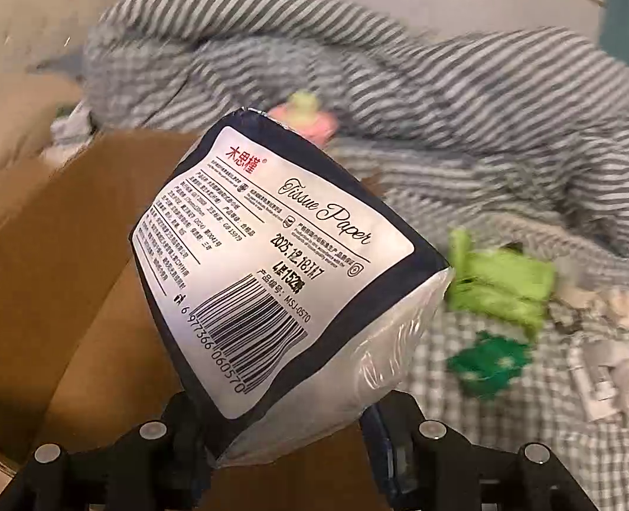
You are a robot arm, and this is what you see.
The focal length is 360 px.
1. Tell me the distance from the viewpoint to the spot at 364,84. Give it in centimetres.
~46.9 cm
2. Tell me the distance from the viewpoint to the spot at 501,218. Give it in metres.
~0.543 m
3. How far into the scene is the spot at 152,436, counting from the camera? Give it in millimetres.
~70 mm
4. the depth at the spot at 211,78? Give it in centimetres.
~49.6 cm
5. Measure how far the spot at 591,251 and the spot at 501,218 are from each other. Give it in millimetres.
~189 mm
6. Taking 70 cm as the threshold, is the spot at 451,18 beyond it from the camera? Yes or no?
yes
